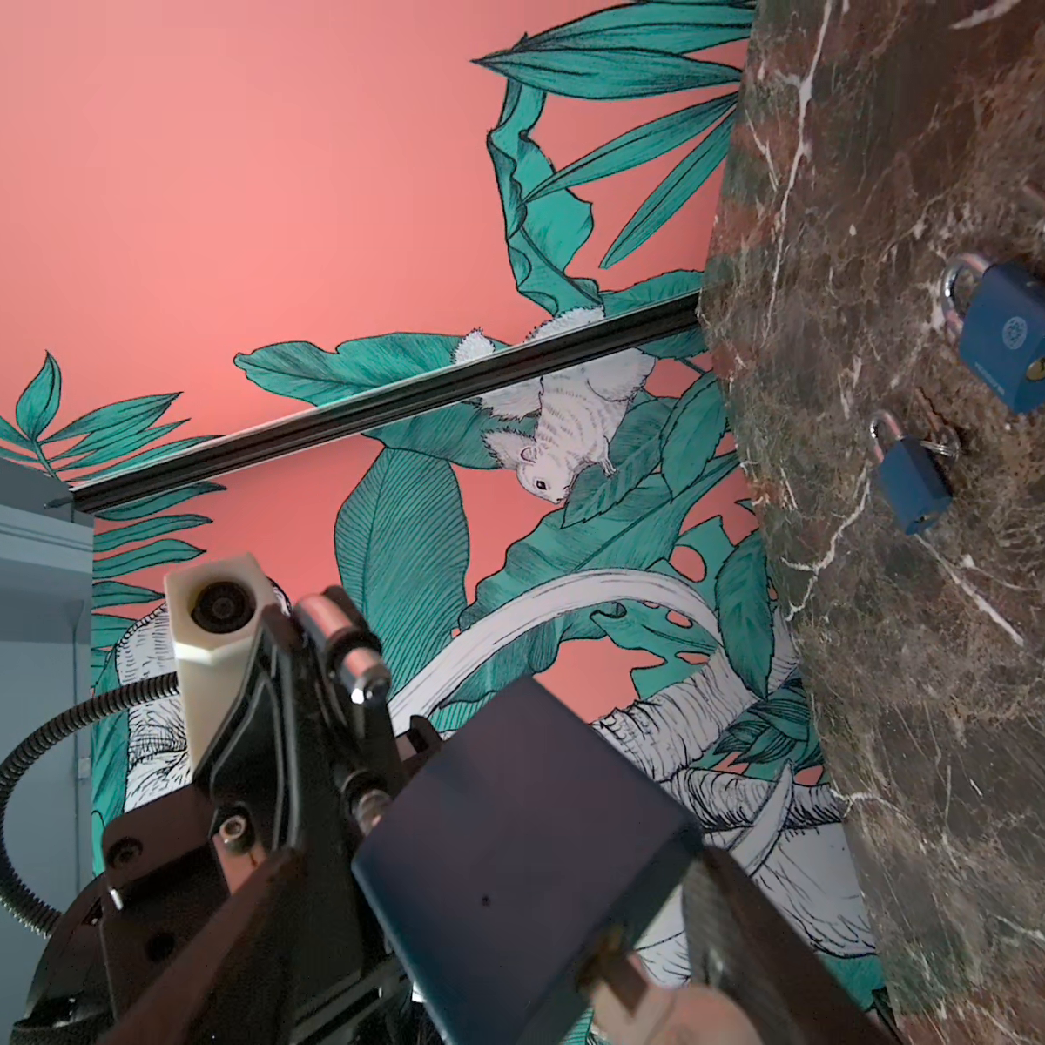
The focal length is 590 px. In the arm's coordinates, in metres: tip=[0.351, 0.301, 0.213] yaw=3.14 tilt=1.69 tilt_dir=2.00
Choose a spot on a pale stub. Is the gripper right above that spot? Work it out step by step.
Pale stub: at (623, 991)
Where the gripper would land: (483, 877)
Error right in the picture: about -0.005 m (measured in the arm's xy plane; from this camera angle, the point appears right of the landing spot)
Error up in the picture: about 0.015 m (measured in the arm's xy plane; from this camera angle, the point appears below the landing spot)
Picture right, in the arm's axes = (cos(yaw), sin(yaw)) = (cos(3.14), sin(3.14)) = (-1.000, 0.002)
Picture up, in the arm's axes = (-sin(yaw), cos(yaw)) = (-0.002, -1.000)
Move = error right * picture right + error up * picture up = -0.005 * (-1.000, 0.002) + 0.015 * (-0.002, -1.000) = (0.005, -0.015) m
New position = tip + move = (0.351, 0.301) + (0.005, -0.015) = (0.356, 0.286) m
Length of the move = sqrt(0.005^2 + (-0.015)^2) = 0.016 m
Lined up (within 0.02 m)? 0.016 < 0.02, so yes
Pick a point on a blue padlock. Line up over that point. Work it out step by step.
Blue padlock: at (521, 841)
Where the gripper would land: (483, 877)
Error right in the picture: about -0.010 m (measured in the arm's xy plane; from this camera angle, the point appears right of the landing spot)
Error up in the picture: about -0.002 m
Picture right, in the arm's axes = (cos(yaw), sin(yaw)) = (cos(3.14), sin(3.14)) = (-1.000, 0.002)
Picture up, in the arm's axes = (-sin(yaw), cos(yaw)) = (-0.002, -1.000)
Move = error right * picture right + error up * picture up = -0.010 * (-1.000, 0.002) + (-0.002) * (-0.002, -1.000) = (0.010, 0.002) m
New position = tip + move = (0.351, 0.301) + (0.010, 0.002) = (0.361, 0.303) m
Length of the move = sqrt(0.010^2 + 0.002^2) = 0.010 m
Lined up before the move (within 0.02 m)? 0.010 < 0.02, so yes
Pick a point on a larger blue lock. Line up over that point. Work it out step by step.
Larger blue lock: at (1013, 340)
Where the gripper would land: (483, 877)
Error right in the picture: about 0.066 m
Error up in the picture: about -0.157 m (measured in the arm's xy plane; from this camera angle, the point appears above the landing spot)
Picture right, in the arm's axes = (cos(yaw), sin(yaw)) = (cos(3.14), sin(3.14)) = (-1.000, 0.002)
Picture up, in the arm's axes = (-sin(yaw), cos(yaw)) = (-0.002, -1.000)
Move = error right * picture right + error up * picture up = 0.066 * (-1.000, 0.002) + (-0.157) * (-0.002, -1.000) = (-0.066, 0.157) m
New position = tip + move = (0.351, 0.301) + (-0.066, 0.157) = (0.285, 0.458) m
Length of the move = sqrt((-0.066)^2 + 0.157^2) = 0.170 m
Lined up before the move (within 0.02 m)? 0.170 >= 0.02, so no
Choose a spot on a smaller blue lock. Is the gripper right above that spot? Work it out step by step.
Smaller blue lock: at (913, 484)
Where the gripper would land: (483, 877)
Error right in the picture: about 0.163 m
Error up in the picture: about -0.179 m (measured in the arm's xy plane; from this camera angle, the point appears above the landing spot)
Picture right, in the arm's axes = (cos(yaw), sin(yaw)) = (cos(3.14), sin(3.14)) = (-1.000, 0.002)
Picture up, in the arm's axes = (-sin(yaw), cos(yaw)) = (-0.002, -1.000)
Move = error right * picture right + error up * picture up = 0.163 * (-1.000, 0.002) + (-0.179) * (-0.002, -1.000) = (-0.163, 0.179) m
New position = tip + move = (0.351, 0.301) + (-0.163, 0.179) = (0.188, 0.480) m
Length of the move = sqrt((-0.163)^2 + 0.179^2) = 0.242 m
Lined up (within 0.02 m)? 0.242 >= 0.02, so no
